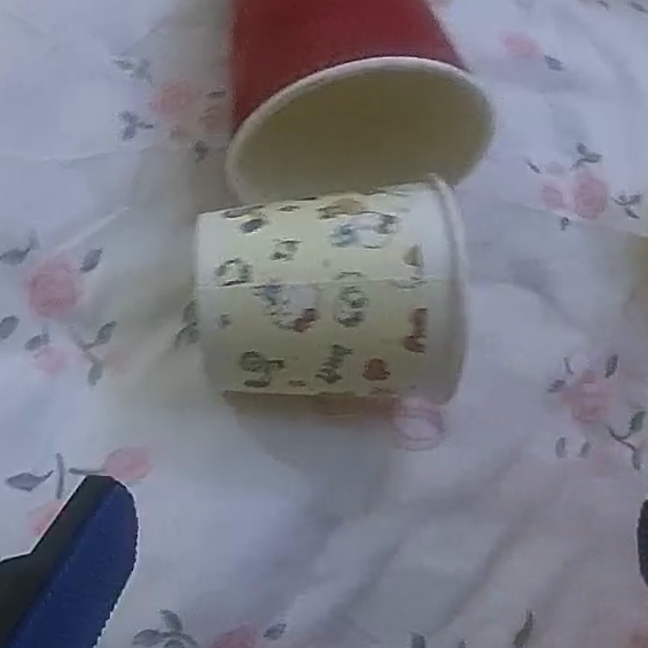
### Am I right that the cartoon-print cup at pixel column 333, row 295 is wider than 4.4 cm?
yes

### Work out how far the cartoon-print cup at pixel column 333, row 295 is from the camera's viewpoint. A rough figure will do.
18 cm

